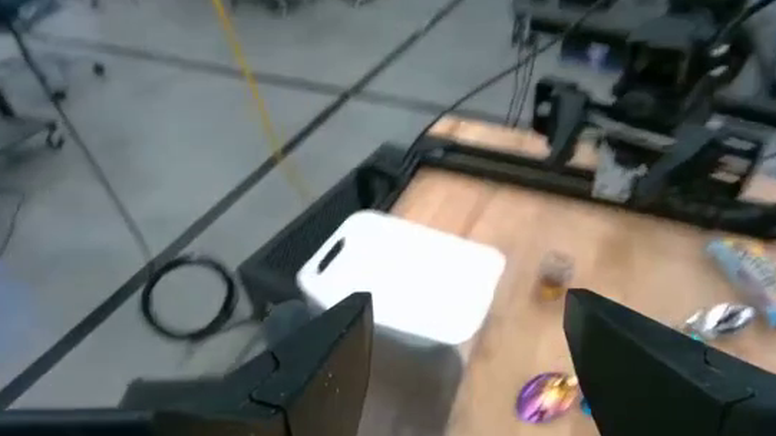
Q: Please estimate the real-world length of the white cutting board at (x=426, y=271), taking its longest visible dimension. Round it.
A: 20 cm
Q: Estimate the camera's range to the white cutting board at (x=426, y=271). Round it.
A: 51 cm
